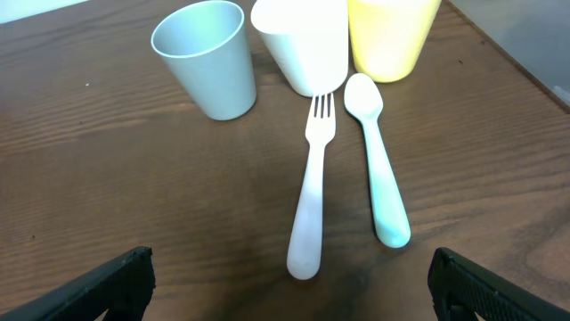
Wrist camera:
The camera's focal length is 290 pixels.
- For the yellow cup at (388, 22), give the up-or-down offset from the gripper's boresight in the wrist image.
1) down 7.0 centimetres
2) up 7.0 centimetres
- 2
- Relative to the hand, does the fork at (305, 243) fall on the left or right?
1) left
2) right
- 2
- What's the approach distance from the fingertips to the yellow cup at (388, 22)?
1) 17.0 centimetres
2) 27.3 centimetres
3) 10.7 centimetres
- 1
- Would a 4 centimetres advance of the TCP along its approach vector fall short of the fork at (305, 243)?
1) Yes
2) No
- 1
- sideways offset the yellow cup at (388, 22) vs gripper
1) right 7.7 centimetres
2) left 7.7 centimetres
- 1
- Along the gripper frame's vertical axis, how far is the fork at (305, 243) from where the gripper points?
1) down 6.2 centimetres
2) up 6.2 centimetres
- 1
